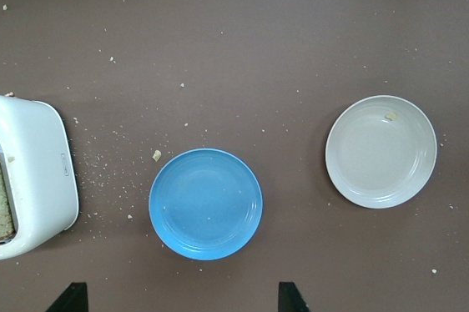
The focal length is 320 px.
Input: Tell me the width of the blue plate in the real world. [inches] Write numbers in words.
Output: eight inches
